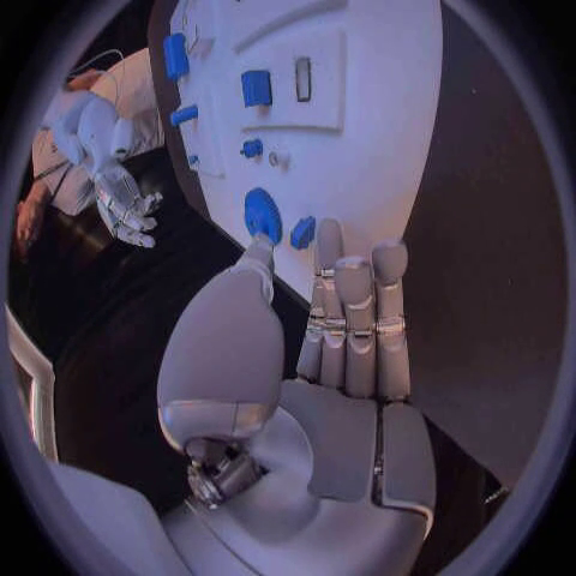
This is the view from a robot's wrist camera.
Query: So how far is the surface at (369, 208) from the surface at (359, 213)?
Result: 0.8 centimetres.
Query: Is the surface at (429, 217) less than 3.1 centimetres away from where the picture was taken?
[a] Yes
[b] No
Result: [b] No
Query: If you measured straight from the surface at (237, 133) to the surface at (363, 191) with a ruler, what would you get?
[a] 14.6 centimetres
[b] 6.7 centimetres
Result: [a] 14.6 centimetres
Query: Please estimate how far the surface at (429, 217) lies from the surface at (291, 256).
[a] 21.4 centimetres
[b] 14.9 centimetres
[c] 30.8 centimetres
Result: [b] 14.9 centimetres
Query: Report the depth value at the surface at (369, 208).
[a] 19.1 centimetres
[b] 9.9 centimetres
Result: [b] 9.9 centimetres
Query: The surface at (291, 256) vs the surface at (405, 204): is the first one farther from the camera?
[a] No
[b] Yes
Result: [b] Yes
